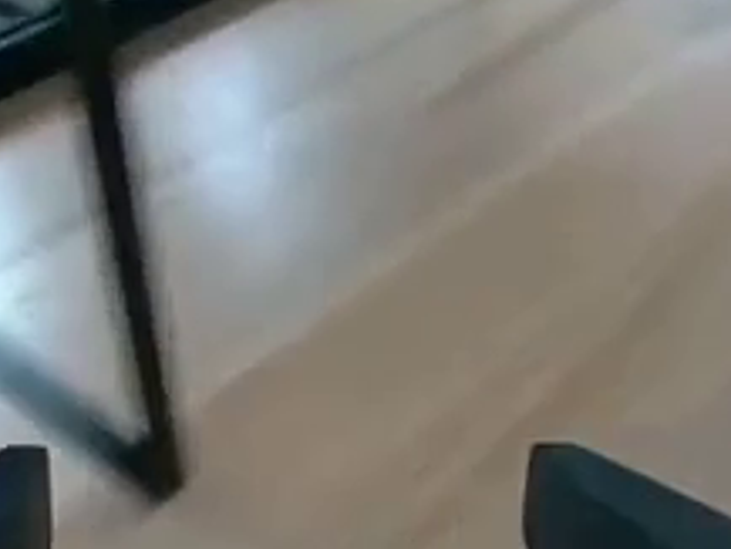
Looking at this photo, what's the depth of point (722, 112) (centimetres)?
around 38.5 centimetres
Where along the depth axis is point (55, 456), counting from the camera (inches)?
around 10.3 inches
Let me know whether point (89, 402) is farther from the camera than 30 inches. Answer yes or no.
no
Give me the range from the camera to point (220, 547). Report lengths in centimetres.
around 23.9 centimetres
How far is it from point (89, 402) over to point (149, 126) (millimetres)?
around 144 millimetres
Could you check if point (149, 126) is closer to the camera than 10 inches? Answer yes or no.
no
